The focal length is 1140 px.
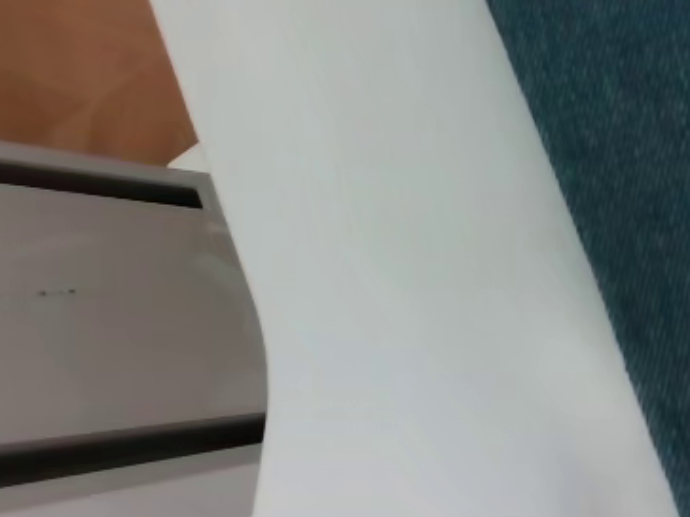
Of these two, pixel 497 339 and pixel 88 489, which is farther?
pixel 88 489

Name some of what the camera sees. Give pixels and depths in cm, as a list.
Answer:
- brown floor (14,33): 140.5 cm

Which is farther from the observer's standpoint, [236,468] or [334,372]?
[236,468]

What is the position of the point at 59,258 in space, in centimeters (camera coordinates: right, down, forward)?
(-13.7, 0.0, 56.5)

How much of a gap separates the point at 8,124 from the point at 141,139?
0.21 meters

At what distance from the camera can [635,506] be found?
0.20 metres

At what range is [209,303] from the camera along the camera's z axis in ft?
2.12

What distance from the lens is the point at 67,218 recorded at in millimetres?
588

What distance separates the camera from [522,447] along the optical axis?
21.4 centimetres

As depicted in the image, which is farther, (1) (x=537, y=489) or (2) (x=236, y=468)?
(2) (x=236, y=468)

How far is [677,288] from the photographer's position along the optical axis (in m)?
0.20

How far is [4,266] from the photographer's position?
534 millimetres

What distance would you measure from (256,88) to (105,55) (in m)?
1.12

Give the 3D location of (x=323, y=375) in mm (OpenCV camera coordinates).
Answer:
(-4, 24, 239)

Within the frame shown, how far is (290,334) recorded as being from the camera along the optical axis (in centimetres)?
24.4

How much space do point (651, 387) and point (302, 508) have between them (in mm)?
80

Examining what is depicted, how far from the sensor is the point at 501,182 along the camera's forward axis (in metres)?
0.22

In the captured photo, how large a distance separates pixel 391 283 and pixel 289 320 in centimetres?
2.6
